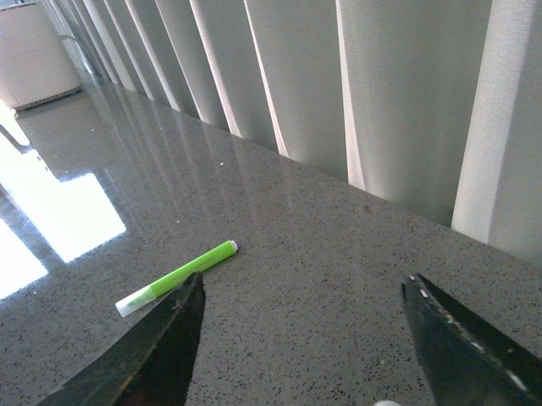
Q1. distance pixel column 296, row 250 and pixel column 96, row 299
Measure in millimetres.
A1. Between pixel column 296, row 250 and pixel column 96, row 299, the distance is 222 millimetres.

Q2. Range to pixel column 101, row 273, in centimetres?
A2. Looking through the camera, pixel column 101, row 273 is about 39.5 centimetres away.

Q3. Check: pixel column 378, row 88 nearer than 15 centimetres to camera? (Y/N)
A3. N

